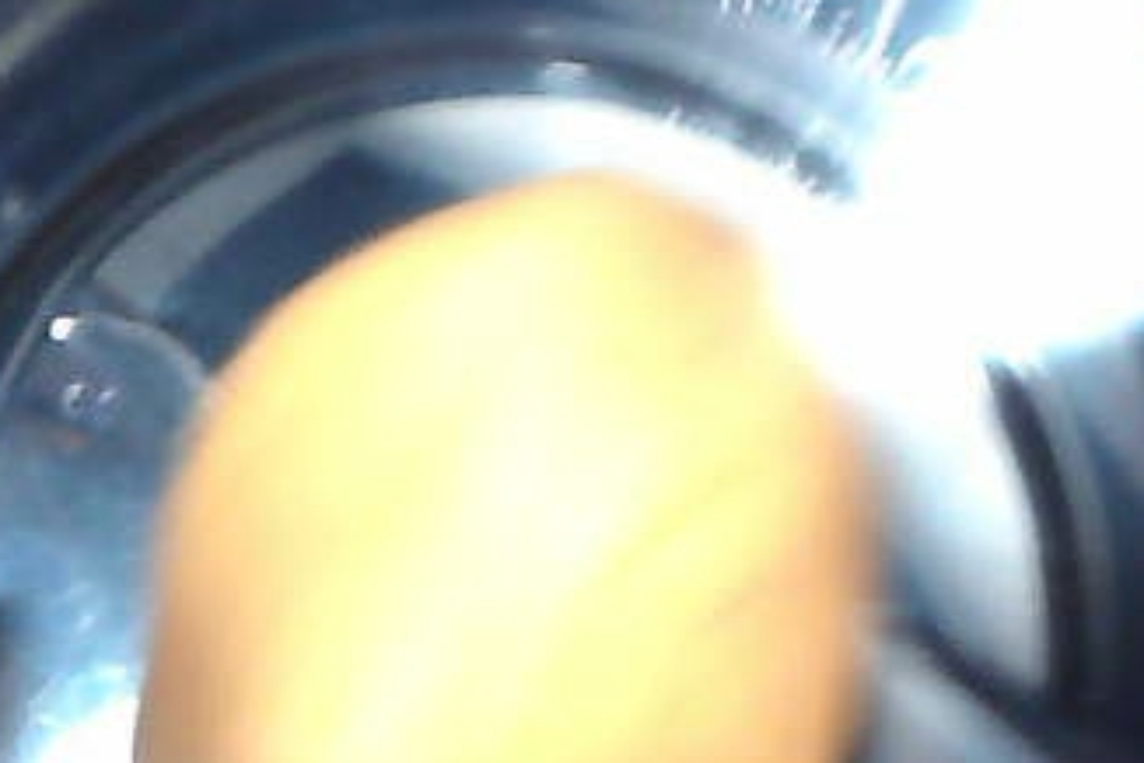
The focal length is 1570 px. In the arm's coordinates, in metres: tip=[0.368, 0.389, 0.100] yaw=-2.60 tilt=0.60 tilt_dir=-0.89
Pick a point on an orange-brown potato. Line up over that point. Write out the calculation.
Orange-brown potato: at (509, 551)
Spot straight below the gripper: (432, 636)
Error right in the image ~ 0.008 m
Error up in the image ~ 0.005 m
Image right, in the arm's axes = (cos(yaw), sin(yaw)) = (cos(-2.60), sin(-2.60)) = (-0.857, -0.516)
Image up, in the arm's axes = (-sin(yaw), cos(yaw)) = (0.516, -0.857)
Move = error right * image right + error up * image up = 0.008 * (-0.857, -0.516) + 0.005 * (0.516, -0.857) = (-0.004, -0.008) m
New position = tip + move = (0.368, 0.389) + (-0.004, -0.008) = (0.364, 0.381) m
Length of the move = sqrt((-0.004)**2 + (-0.008)**2) = 0.009 m
Lined up already (within 0.02 m)? 0.009 < 0.02, so yes
